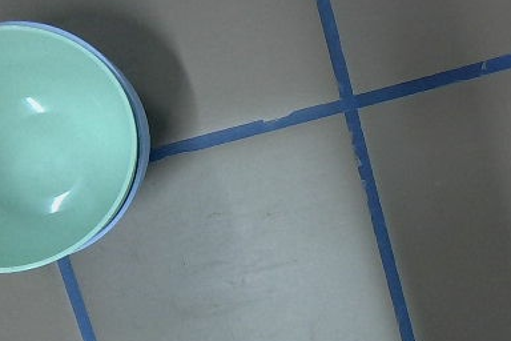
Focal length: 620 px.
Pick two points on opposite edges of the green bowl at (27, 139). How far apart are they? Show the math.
True size ≈ 15.0 cm
Opposite edges: (25, 27), (25, 268)
Size in the image = 268 − 27 = 241 px
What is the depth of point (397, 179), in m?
0.455
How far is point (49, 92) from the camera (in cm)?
43.5
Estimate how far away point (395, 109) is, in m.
0.447
